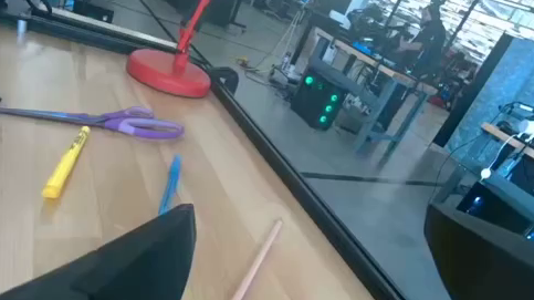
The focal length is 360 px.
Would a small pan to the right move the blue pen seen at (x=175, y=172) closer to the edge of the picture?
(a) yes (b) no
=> (a)
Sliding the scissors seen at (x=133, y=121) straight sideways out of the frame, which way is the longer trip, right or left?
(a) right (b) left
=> (a)
